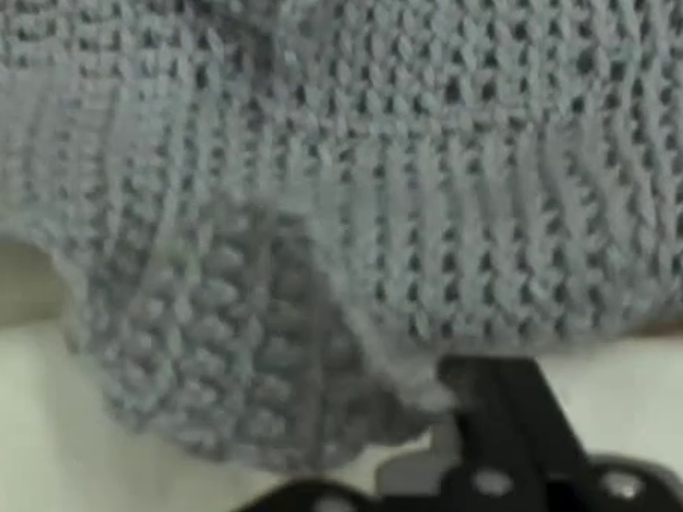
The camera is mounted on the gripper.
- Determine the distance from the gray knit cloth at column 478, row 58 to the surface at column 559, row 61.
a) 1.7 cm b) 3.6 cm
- a)
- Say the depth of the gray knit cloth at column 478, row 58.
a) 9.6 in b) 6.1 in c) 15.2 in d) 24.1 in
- a)
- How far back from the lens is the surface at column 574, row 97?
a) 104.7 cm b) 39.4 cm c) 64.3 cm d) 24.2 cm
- d)
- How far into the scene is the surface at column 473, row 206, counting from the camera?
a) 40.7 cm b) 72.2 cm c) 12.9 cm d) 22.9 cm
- d)
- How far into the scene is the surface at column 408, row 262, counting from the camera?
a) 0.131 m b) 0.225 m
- b)
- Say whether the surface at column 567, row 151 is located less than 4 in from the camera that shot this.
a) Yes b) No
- b)
